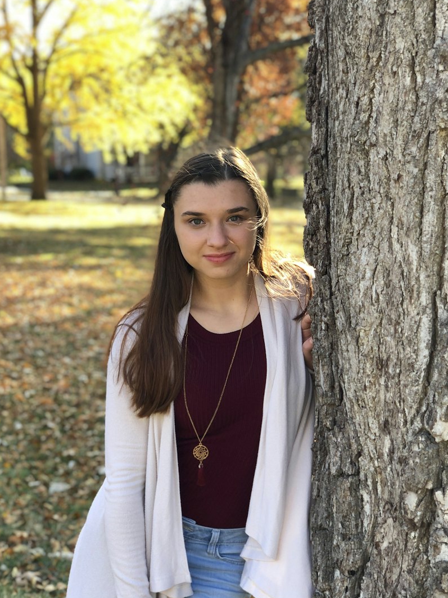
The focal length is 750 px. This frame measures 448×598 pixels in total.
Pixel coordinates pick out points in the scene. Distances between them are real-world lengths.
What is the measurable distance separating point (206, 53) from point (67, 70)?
45.0 feet

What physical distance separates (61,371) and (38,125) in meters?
18.6

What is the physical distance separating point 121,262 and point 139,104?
8505 millimetres

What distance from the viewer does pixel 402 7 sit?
1696 mm

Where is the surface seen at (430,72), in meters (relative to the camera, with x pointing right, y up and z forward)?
(0.45, 0.49, 1.66)

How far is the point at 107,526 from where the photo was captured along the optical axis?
2356mm

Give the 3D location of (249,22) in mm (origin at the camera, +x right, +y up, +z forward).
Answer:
(247, 2638, 7271)

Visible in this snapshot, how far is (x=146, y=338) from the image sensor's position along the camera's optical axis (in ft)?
7.69

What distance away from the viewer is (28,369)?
24.8 ft

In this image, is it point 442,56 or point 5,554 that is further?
point 5,554

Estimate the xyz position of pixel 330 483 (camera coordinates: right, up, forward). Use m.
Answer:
(0.29, -0.51, 2.07)

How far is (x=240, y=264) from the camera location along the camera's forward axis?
7.82 ft

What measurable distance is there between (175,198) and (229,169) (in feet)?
0.68

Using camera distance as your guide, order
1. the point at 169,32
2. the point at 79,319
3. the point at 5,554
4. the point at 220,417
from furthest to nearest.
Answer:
the point at 169,32 > the point at 79,319 > the point at 5,554 > the point at 220,417

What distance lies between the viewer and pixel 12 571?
3985 mm

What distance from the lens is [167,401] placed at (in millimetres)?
2269

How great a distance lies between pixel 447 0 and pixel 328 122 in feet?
1.52

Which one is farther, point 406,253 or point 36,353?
point 36,353

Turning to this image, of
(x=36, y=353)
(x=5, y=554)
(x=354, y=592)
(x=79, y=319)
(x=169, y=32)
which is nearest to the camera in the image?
(x=354, y=592)

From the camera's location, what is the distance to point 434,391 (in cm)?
172

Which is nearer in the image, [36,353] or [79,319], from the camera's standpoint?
[36,353]

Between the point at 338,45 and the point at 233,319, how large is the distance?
0.93 meters

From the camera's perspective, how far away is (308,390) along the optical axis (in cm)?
234
